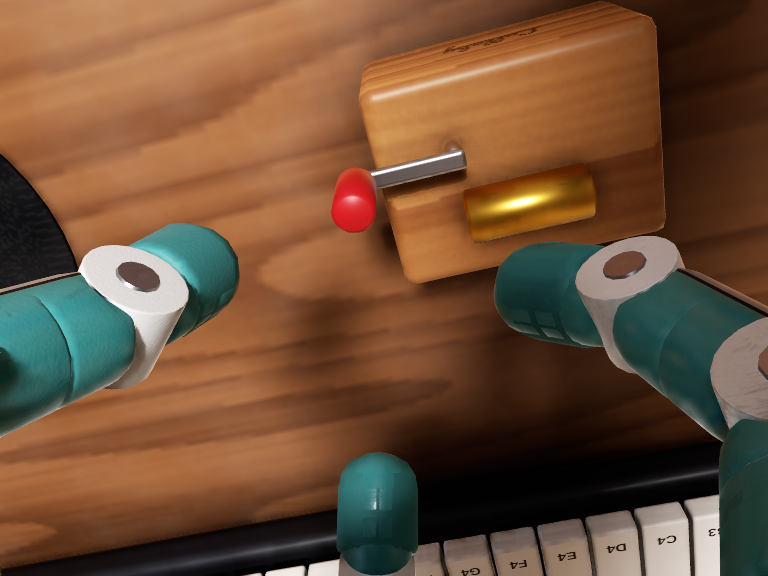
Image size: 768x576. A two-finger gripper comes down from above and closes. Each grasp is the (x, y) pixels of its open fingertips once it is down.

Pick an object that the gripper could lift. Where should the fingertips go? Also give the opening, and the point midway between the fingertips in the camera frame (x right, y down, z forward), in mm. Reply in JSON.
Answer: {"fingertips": [[422, 232], [637, 170]], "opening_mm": 70, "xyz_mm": [46, -28, 211]}

